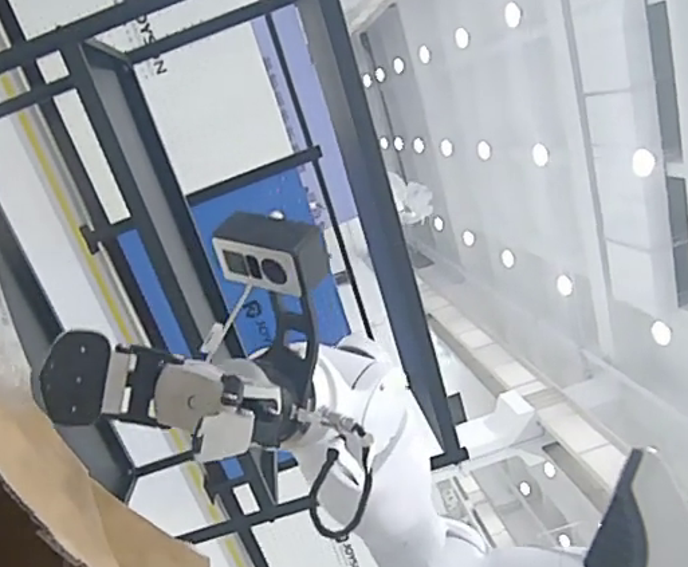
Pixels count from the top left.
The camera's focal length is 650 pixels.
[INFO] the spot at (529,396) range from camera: 6.2 metres
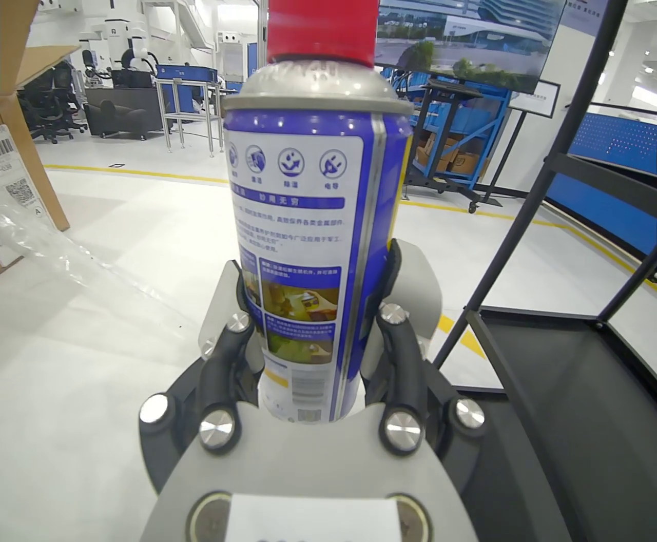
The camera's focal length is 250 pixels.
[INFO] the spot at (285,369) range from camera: 0.1 metres
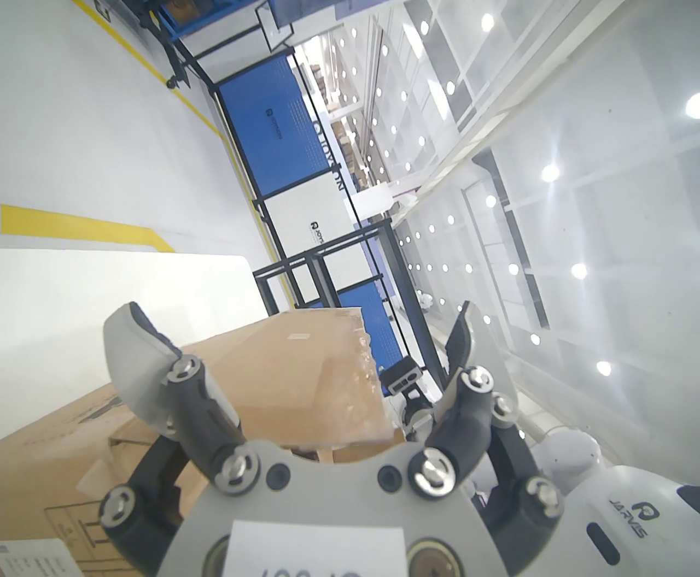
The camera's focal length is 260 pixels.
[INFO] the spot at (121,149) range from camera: 1.3 metres
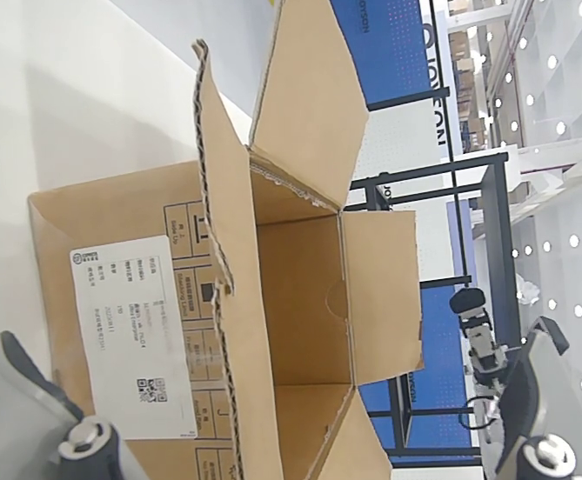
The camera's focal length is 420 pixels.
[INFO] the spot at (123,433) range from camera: 0.3 metres
